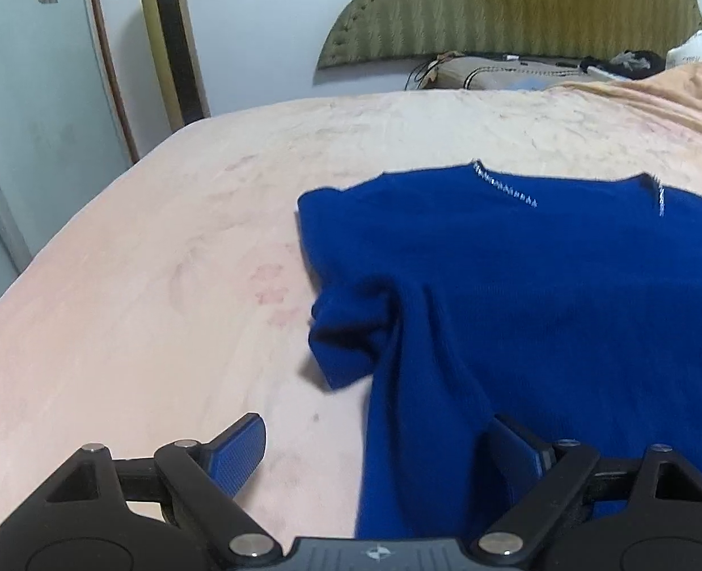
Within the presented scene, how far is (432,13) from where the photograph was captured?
1201 millimetres

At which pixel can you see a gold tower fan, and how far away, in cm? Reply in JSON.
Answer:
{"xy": [173, 37], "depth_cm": 97.1}

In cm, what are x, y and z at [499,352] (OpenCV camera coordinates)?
(6.8, 3.0, 18.5)

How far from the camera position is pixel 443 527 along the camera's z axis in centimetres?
12.6

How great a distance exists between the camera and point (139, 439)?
0.591 ft

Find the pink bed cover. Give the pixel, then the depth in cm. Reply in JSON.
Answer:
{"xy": [127, 310], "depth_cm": 26.6}

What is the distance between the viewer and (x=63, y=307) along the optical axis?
0.281 m

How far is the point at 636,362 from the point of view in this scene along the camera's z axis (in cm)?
17.1

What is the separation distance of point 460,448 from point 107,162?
1.399m

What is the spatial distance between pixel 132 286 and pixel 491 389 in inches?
10.15

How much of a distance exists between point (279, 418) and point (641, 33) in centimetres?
197.3

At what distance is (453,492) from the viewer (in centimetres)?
13.2

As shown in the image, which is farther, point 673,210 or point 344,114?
point 344,114

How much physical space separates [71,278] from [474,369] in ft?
1.095

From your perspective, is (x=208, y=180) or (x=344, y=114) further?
(x=344, y=114)

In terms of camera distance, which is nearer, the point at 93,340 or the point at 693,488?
the point at 693,488

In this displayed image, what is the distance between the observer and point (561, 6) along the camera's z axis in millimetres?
1182

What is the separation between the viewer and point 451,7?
1189mm

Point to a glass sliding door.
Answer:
(3, 88)

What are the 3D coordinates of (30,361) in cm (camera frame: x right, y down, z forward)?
(-22.8, 4.8, 23.5)

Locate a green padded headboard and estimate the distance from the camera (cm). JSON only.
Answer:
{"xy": [513, 3], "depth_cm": 118.3}
